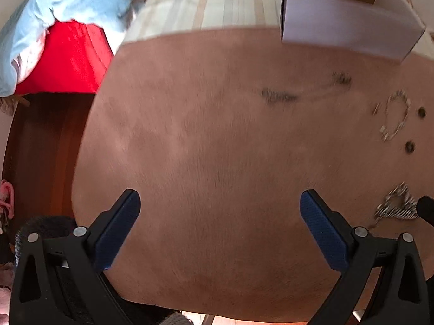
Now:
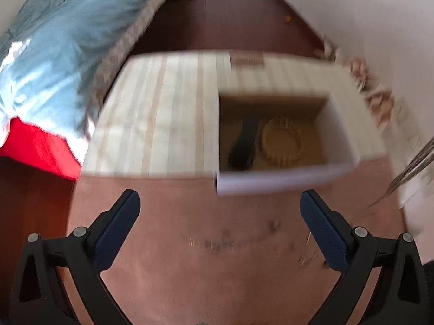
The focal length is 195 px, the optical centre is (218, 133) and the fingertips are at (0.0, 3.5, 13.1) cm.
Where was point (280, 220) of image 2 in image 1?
[351, 75]
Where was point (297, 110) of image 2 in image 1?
out of view
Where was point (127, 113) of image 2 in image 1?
out of view
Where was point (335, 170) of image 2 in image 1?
[405, 18]
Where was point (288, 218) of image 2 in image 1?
[363, 77]
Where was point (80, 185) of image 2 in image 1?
[117, 55]
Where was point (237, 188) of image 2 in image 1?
[309, 16]
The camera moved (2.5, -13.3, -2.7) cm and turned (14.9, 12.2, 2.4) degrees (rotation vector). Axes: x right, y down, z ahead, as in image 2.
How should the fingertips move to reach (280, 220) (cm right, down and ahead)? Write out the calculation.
Same point in image 1: (351, 75)
Lens distortion: too large to triangulate
Estimated depth ≈ 23.3 cm
Right of the camera ≈ 8.2 cm
Down from the camera ≈ 11.6 cm
From the fingertips = (right, down, depth) − fingertips = (8.2, 11.6, 23.3) − (0.0, 3.5, 13.1) = (8.2, 8.1, 10.2) cm
Would closing now pinch that exact spot? no
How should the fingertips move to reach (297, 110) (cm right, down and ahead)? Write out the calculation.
Same point in image 1: out of view, so can't triangulate
Estimated depth ≈ 28.9 cm
Right of the camera ≈ 12.5 cm
Down from the camera ≈ -3.6 cm
From the fingertips = (right, down, depth) − fingertips = (12.5, -3.6, 28.9) − (0.0, 3.5, 13.1) = (12.5, -7.1, 15.8) cm
Would closing now pinch that exact spot? no
